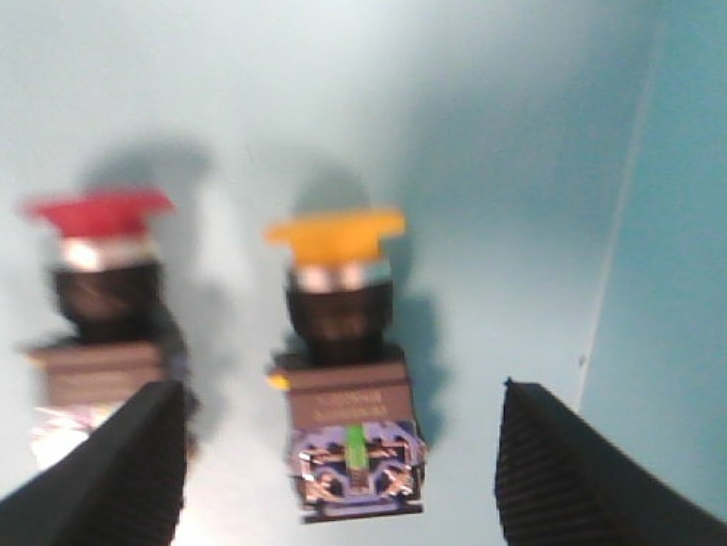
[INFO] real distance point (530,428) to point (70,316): 13.6 centimetres
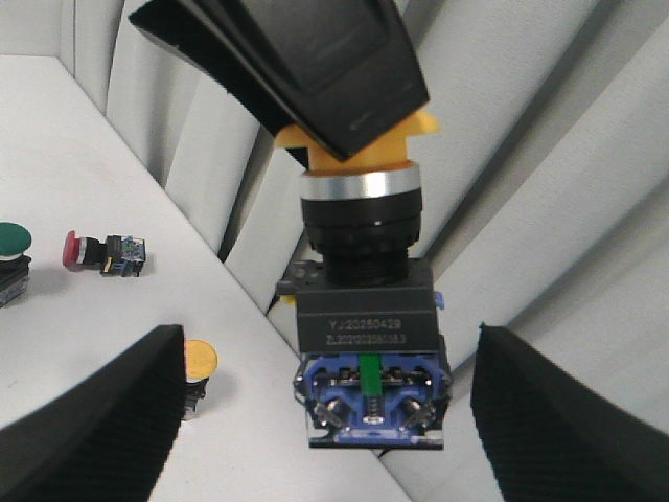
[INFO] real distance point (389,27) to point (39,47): 84.5 centimetres
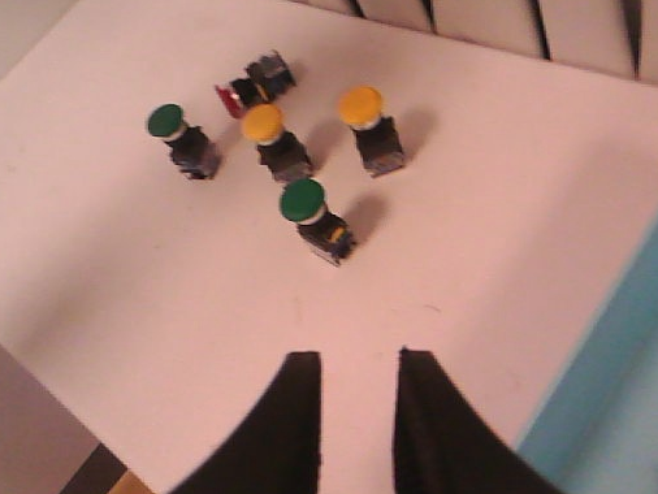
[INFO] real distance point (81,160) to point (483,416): 53.5 centimetres
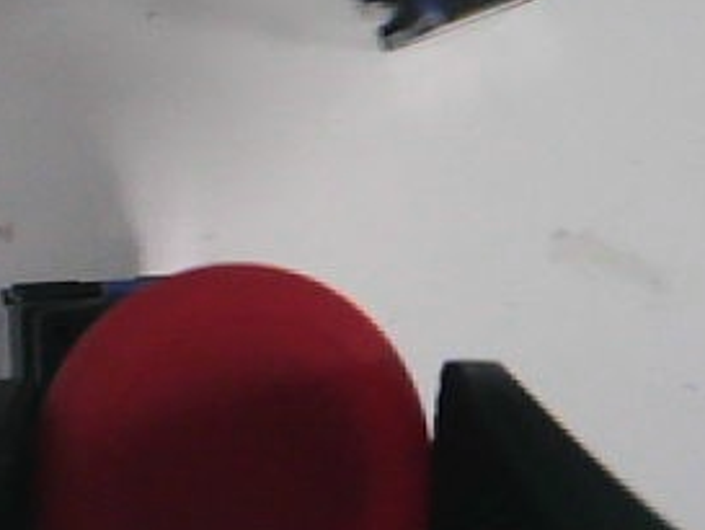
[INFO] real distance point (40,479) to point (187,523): 1.3 centimetres
